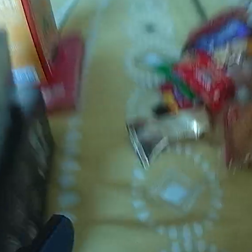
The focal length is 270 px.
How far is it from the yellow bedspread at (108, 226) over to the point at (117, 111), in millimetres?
123 millimetres
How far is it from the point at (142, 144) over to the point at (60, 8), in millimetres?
430 millimetres
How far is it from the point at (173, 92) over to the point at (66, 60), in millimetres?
155 millimetres
